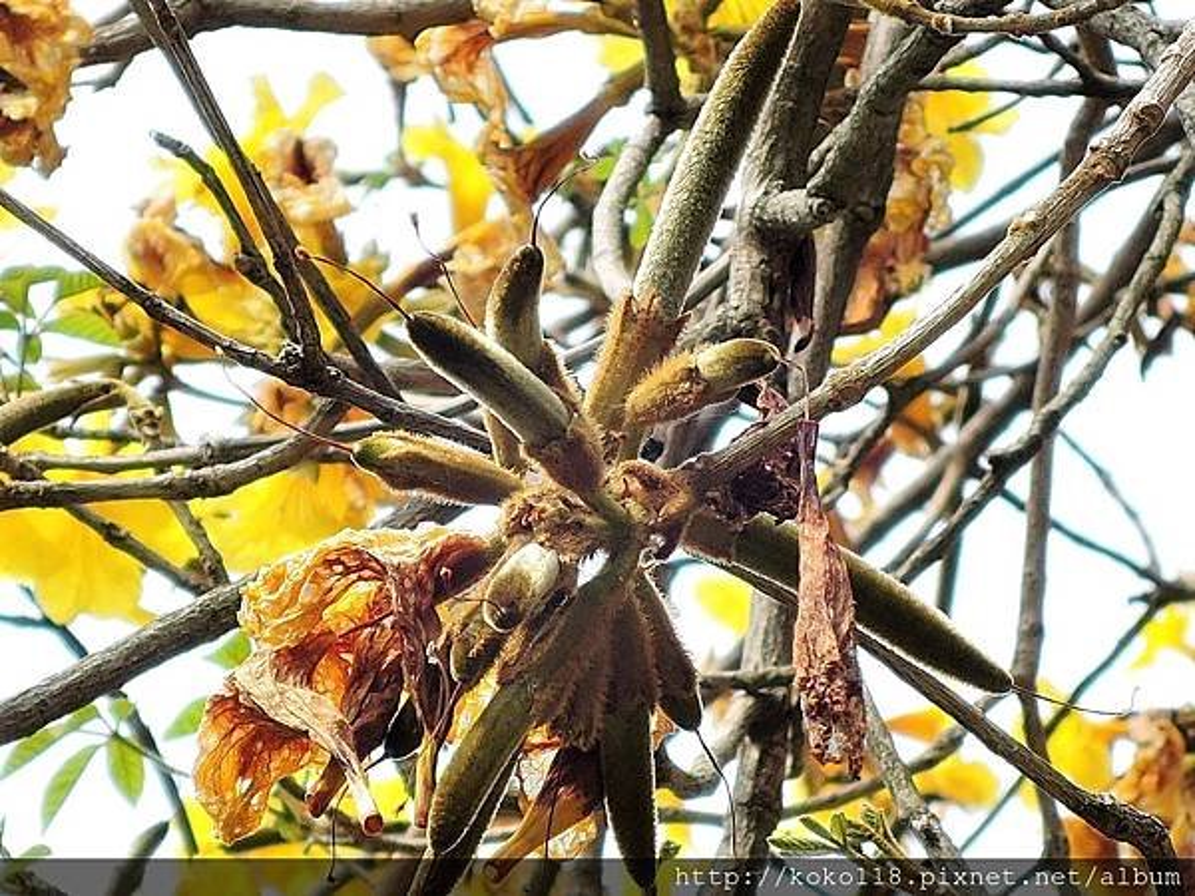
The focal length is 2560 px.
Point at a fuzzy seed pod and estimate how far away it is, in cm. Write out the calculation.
Location: (512, 399)
Edge pixels: (413, 315), (600, 478)
Apparent size = √((600 − 413)² + (478 − 315)²) = 248 px
Actual size ≈ 4.2 cm
Depth = focal length × actual size ÷ apparent size = 2560 × 4.2 ÷ 248 = 43.4 cm
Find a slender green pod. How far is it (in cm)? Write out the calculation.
Location: (869, 598)
Edge pixels: (694, 518), (1008, 677)
Apparent size = √((1008 − 694)² + (677 − 518)²) = 352 px
Actual size ≈ 6.2 cm
Depth = focal length × actual size ÷ apparent size = 2560 × 6.2 ÷ 352 = 45.1 cm
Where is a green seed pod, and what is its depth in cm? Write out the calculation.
Location: (630, 789)
Edge pixels: (624, 705), (644, 889)
Apparent size = √((644 − 624)² + (889 − 705)²) = 185 px
Actual size ≈ 3.3 cm
Depth = focal length × actual size ÷ apparent size = 2560 × 3.3 ÷ 185 = 45.7 cm
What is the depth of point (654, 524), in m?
0.435
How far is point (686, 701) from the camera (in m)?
0.468
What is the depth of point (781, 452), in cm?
44.7
